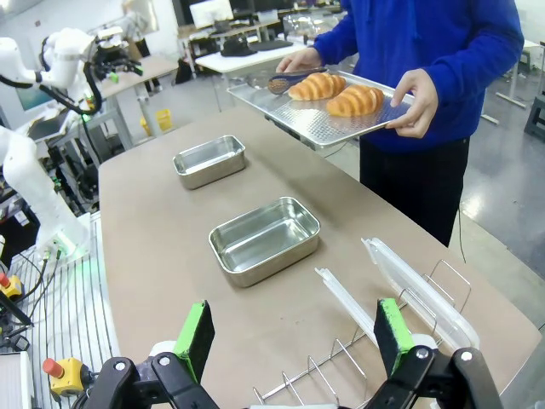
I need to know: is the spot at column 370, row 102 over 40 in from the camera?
No
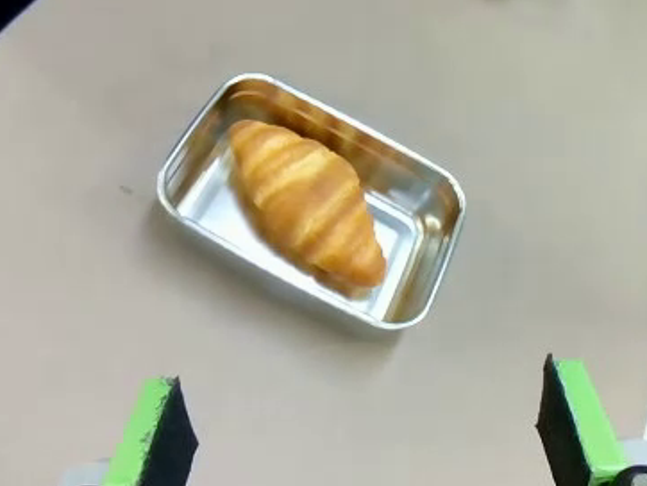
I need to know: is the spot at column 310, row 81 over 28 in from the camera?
No
